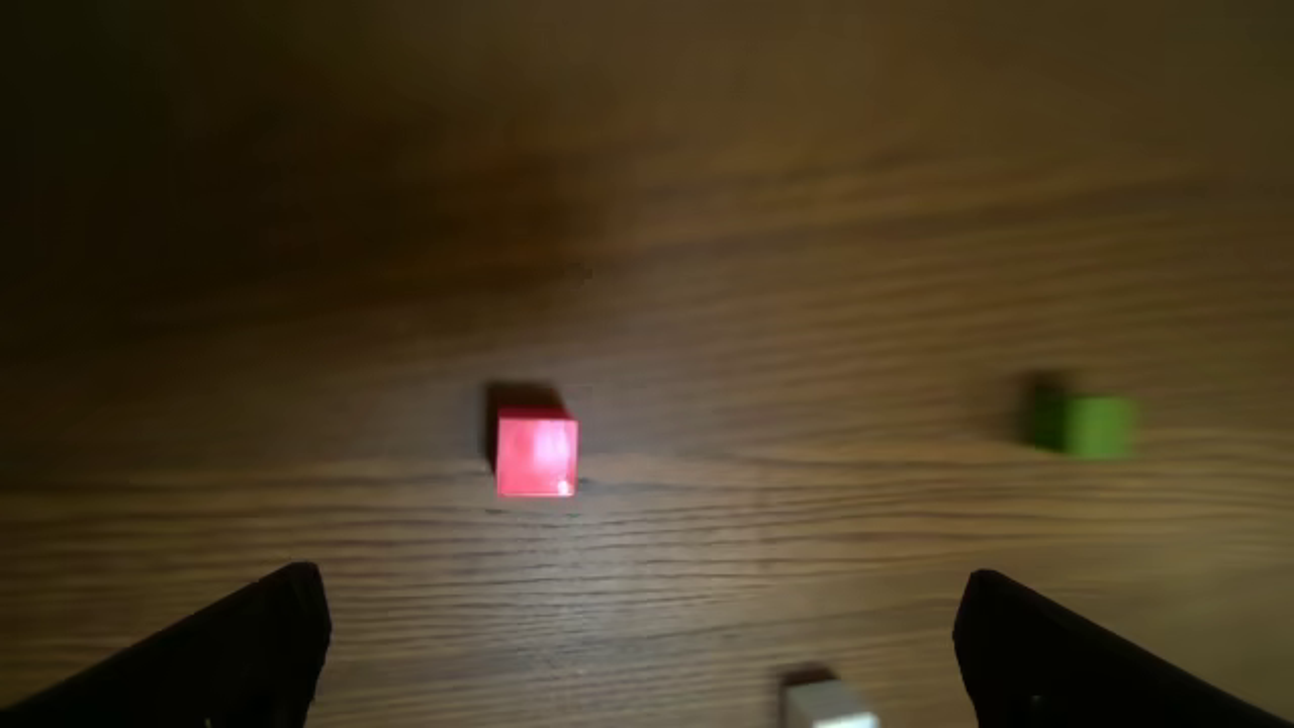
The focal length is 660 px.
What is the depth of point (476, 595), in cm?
24.3
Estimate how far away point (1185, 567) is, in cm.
32.4
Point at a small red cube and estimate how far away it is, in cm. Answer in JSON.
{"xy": [536, 453], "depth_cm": 22.2}
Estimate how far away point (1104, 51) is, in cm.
30.0
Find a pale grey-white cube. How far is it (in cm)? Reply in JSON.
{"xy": [829, 696], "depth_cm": 26.9}
